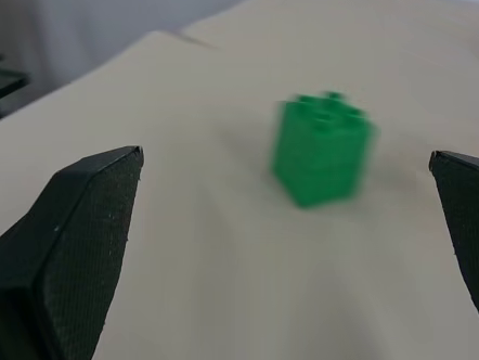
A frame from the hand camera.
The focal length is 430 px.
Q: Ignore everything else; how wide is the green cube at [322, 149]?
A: 4.6cm
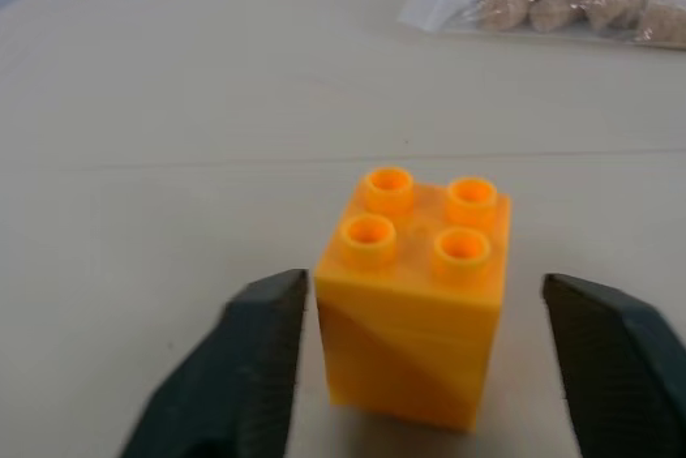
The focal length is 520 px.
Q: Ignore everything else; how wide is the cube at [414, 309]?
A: 3.3cm
